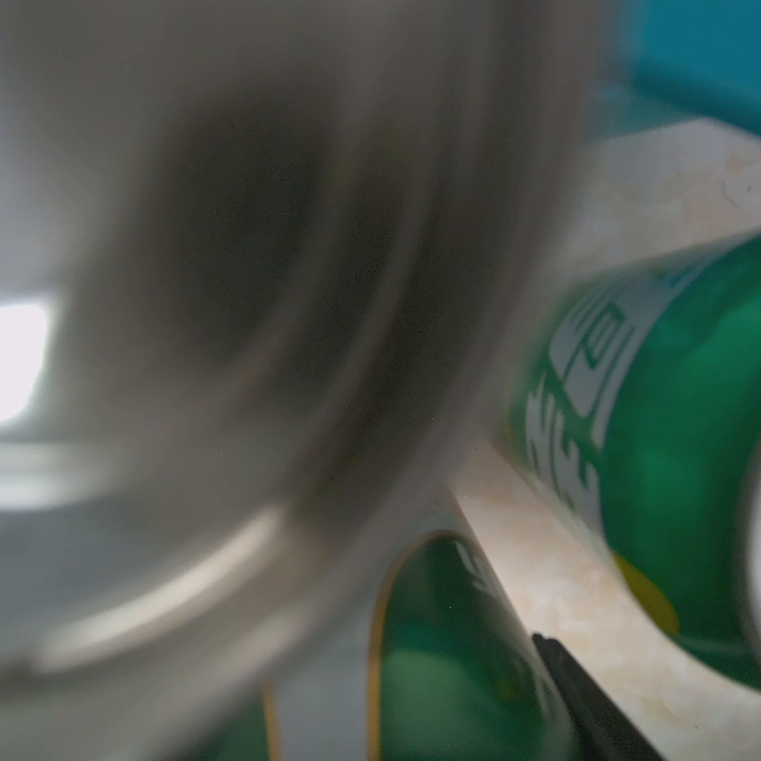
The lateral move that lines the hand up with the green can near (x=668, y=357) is 0.037m to the right.
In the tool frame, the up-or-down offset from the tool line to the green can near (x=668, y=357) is 0.068m up.
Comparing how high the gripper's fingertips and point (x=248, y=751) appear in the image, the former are higher.
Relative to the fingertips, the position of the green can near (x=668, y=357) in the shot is higher.
